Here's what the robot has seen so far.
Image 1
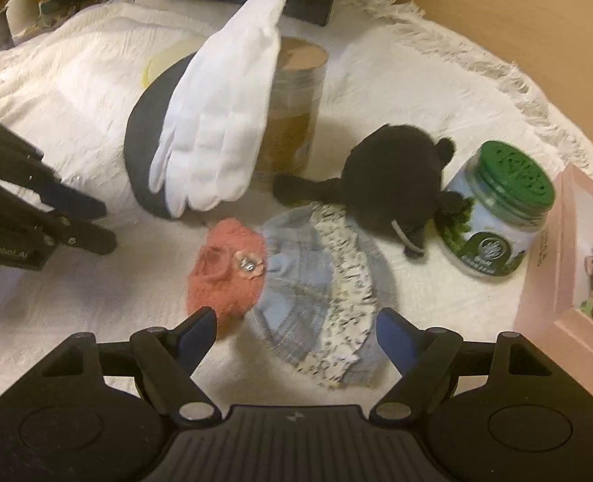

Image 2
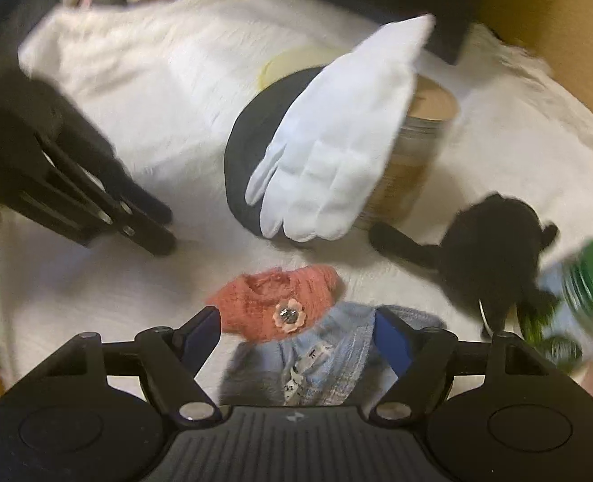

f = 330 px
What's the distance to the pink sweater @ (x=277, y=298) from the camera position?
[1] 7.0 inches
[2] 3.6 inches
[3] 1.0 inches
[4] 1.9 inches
1
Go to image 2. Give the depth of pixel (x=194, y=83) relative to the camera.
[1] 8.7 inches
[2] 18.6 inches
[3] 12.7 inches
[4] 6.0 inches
3
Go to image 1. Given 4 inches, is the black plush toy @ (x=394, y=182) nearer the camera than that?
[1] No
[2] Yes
1
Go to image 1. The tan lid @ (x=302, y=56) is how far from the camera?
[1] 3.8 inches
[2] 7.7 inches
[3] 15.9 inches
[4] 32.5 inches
2
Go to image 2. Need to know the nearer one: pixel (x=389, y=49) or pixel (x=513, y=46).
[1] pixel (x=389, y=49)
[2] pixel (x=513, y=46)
1
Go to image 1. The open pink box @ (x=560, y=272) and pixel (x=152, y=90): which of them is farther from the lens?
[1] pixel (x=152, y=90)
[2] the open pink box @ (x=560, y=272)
1
